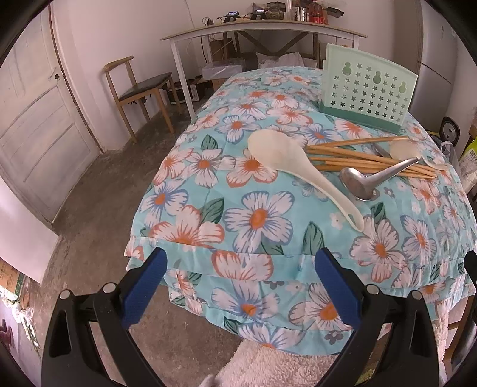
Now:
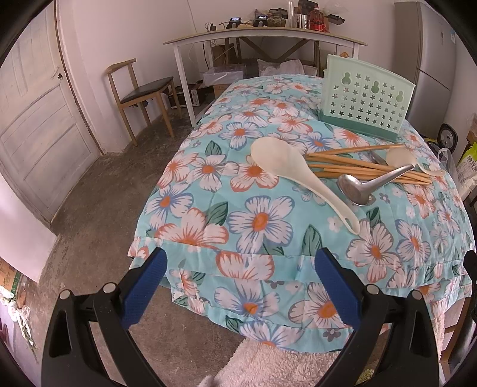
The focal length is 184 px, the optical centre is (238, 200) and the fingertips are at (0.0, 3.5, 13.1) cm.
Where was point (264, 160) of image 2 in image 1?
[261, 154]
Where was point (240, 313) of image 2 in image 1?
[238, 315]
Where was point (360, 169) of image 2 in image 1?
[363, 162]
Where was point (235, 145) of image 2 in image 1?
[232, 139]
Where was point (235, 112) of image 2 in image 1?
[232, 105]
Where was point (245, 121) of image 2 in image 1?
[242, 114]
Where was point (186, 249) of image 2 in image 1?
[182, 249]
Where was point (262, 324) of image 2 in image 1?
[261, 325]
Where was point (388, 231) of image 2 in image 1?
[394, 227]
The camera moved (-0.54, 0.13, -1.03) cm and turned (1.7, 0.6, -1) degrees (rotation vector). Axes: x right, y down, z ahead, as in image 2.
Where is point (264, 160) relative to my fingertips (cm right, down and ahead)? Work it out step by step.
In image 1: (261, 154)
Lens distortion: small
With the camera's turn undone = (261, 154) rotated by (-1.7, -0.6, 1) degrees = (260, 160)
Disparity in x = 260 - 264 = -4 px, too small to triangulate
Estimated depth: about 23.0 cm
Right of the camera: about 3.2 cm
Down from the camera: about -5.2 cm
From the fingertips = (right, down, depth) - fingertips = (3.2, -5.2, 23.0) - (0.0, 3.5, 13.1) = (3.2, -8.7, 9.9) cm
If I closed now, would that point be between the fingertips? no
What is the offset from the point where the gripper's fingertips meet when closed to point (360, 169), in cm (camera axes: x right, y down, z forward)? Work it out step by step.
In image 1: (363, 162)
Lens distortion: too large to triangulate
Estimated depth: about 20.9 cm
Right of the camera: about 16.6 cm
Down from the camera: about -4.3 cm
From the fingertips = (right, down, depth) - fingertips = (16.6, -4.3, 20.9) - (0.0, 3.5, 13.1) = (16.6, -7.8, 7.8) cm
If I closed now, would that point be between the fingertips? no
